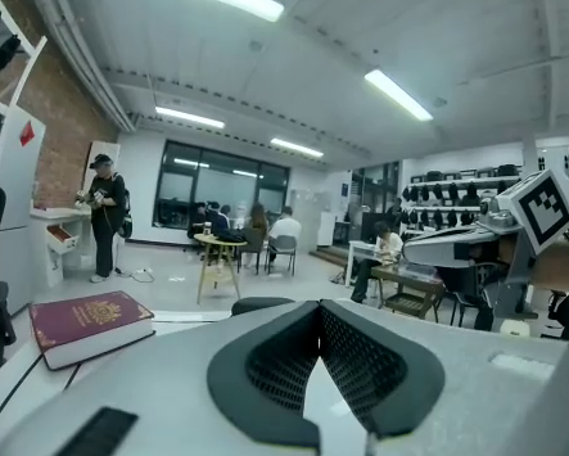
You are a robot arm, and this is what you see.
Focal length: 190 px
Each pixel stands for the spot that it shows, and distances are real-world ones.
What is the direct line distance between the spot at x=385, y=159 and the spot at x=159, y=121? A rough figure will do. 5.7 meters
What depth would a depth sensor at the camera report for the spot at x=333, y=179? A rough figure will do. 5.7 meters
Tell me which of the spot at x=385, y=159 and the spot at x=326, y=54 is more distant from the lens. the spot at x=385, y=159
Tell me the distance between the camera and the spot at x=159, y=121. A rough figure will do. 4.0 meters
How far away from the viewer does the spot at x=414, y=138 sit? A rough figure will do. 3.0 meters
For this image, determine the depth of the spot at x=171, y=76. A rough figure will do. 2.3 meters
Camera-to-spot at x=272, y=121 range? A rough figure will do. 3.3 meters
